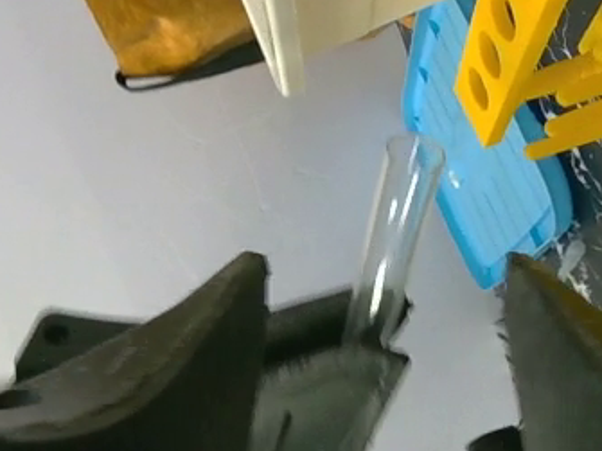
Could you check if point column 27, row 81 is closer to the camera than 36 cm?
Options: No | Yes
No
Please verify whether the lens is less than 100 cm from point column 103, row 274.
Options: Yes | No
Yes
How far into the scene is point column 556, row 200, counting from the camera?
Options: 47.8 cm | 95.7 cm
47.8 cm
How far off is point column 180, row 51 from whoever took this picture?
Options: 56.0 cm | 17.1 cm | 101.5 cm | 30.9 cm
56.0 cm
